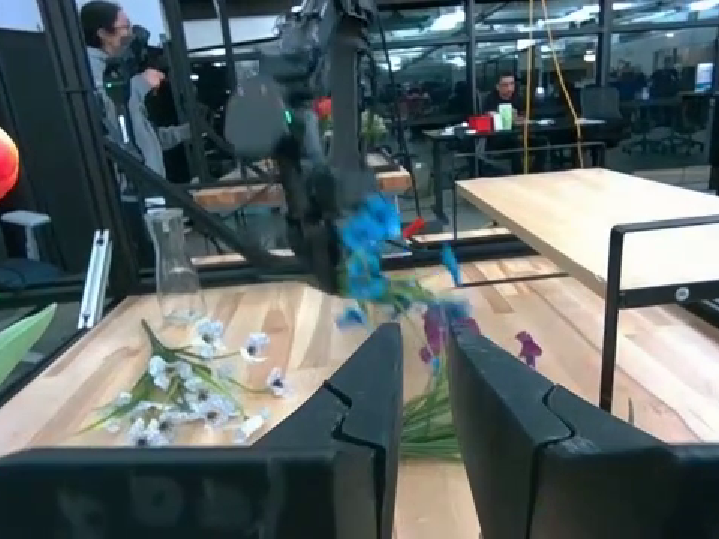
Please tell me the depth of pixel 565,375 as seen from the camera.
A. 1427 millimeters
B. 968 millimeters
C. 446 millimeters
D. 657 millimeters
C. 446 millimeters
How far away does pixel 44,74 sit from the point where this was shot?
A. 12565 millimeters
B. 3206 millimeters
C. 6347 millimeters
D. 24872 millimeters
B. 3206 millimeters
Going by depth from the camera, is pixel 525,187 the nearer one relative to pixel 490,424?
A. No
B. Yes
A. No
